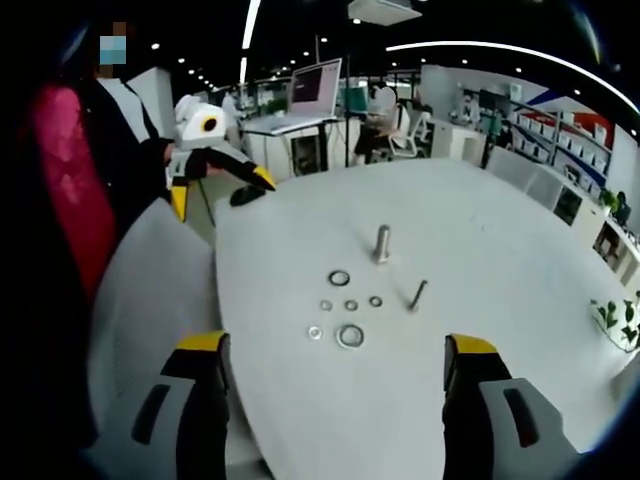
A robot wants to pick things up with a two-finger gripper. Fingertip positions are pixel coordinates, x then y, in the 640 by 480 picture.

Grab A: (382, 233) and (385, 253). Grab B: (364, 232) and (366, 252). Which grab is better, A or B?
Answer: A

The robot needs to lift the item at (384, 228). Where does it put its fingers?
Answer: [[368, 235], [396, 252]]

